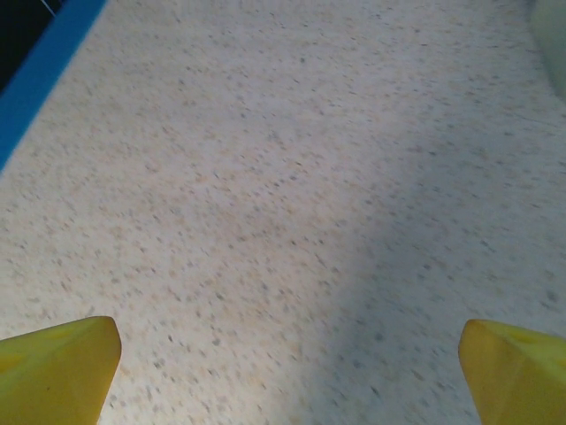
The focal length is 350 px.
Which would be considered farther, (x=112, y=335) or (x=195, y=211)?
(x=195, y=211)

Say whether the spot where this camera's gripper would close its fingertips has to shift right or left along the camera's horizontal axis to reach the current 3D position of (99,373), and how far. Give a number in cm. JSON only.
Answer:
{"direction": "left", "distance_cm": 4.8}

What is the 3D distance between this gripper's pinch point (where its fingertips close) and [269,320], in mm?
108

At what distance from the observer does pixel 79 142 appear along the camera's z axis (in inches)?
10.81

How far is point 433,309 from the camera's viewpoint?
0.617 ft

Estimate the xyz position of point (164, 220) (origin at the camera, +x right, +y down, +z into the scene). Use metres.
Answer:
(-0.080, 0.005, 0.233)

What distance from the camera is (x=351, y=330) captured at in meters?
0.189

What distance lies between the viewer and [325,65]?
0.892ft

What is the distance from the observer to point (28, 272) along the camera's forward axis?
0.232 meters

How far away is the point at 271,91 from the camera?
26.9 centimetres

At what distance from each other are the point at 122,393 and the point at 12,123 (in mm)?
252

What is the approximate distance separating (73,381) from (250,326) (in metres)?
0.128

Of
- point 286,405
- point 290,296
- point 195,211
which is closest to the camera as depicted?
point 286,405

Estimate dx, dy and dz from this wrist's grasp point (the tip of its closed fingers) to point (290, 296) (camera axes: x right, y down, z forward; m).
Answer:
(0.003, 0.015, 0.107)

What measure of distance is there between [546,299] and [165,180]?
245 mm

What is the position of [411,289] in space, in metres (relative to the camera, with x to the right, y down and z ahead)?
(0.073, 0.043, 0.194)

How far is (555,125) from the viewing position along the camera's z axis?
0.728ft

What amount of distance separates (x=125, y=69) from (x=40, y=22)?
0.434ft

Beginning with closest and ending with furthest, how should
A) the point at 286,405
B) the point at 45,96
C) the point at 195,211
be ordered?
the point at 286,405 < the point at 195,211 < the point at 45,96

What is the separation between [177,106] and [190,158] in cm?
5.5

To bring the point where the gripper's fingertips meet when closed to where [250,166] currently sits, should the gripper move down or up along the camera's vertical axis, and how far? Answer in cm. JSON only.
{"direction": "up", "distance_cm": 6.7}

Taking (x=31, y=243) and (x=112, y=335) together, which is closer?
(x=112, y=335)

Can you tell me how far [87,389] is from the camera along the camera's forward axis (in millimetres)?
81

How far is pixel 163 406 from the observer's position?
18.8 cm

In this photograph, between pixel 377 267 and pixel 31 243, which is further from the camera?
pixel 31 243

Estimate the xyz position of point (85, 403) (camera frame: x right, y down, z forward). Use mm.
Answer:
(-47, 45, 81)

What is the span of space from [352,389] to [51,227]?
22.7cm
